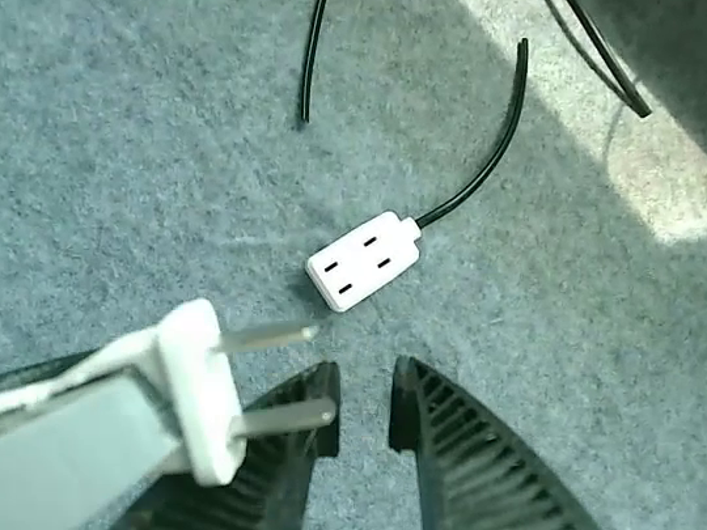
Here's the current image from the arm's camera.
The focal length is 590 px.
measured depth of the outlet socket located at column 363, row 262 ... 0.278 meters.
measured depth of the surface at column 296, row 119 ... 0.307 meters.
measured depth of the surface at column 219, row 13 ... 0.312 meters.
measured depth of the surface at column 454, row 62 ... 0.320 meters.
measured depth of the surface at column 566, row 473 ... 0.292 meters.
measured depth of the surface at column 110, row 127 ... 0.299 meters.
